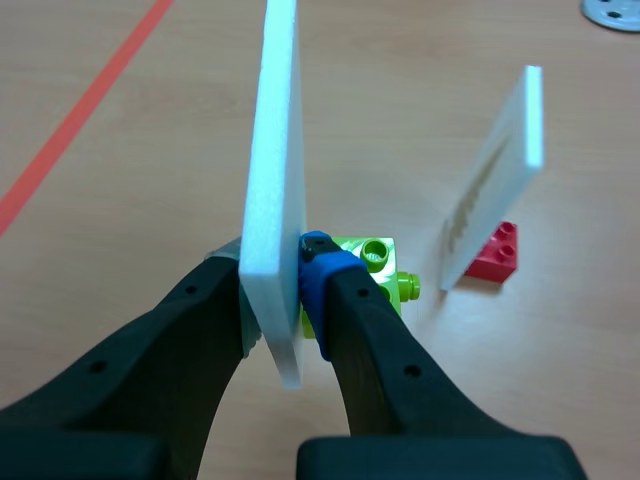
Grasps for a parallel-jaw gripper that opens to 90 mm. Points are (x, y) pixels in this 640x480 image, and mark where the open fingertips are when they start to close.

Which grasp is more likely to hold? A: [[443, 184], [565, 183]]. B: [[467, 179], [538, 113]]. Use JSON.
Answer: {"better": "A", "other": "slips"}

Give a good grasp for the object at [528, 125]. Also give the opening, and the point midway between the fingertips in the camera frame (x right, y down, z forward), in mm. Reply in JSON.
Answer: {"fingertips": [[463, 151], [546, 167]], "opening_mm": 36, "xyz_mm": [79, -35, 173]}

